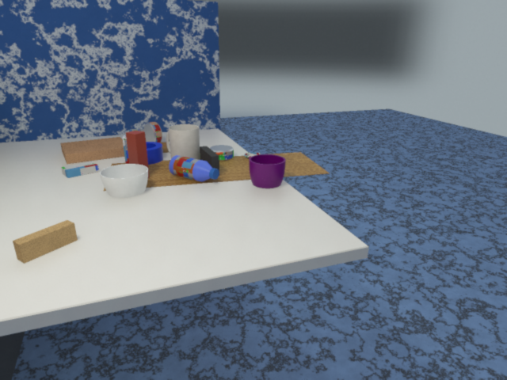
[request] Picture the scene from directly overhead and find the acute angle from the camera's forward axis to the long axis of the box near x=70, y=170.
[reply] 47 degrees
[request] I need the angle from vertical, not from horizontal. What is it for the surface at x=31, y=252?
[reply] 0 degrees
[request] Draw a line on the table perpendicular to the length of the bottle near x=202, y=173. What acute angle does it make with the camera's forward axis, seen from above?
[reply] 31 degrees
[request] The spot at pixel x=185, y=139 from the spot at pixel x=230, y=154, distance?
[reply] 178 millimetres
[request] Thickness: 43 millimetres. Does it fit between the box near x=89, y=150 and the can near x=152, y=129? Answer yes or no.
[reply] Yes
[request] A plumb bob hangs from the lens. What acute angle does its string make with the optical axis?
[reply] 68 degrees
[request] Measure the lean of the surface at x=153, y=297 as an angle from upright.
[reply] 0 degrees
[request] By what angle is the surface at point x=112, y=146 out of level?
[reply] 2 degrees
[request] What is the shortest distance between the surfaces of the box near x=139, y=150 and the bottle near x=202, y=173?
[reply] 58 millimetres
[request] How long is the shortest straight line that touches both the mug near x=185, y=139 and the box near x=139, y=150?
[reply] 110 millimetres
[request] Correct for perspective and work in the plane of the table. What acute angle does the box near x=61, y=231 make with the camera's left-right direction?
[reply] 56 degrees
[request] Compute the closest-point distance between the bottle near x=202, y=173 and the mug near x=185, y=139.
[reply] 29 millimetres
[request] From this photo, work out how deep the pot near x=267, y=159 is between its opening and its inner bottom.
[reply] 65 millimetres
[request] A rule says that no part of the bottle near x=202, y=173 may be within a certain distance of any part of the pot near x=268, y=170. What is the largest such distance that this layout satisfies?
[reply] 85 millimetres
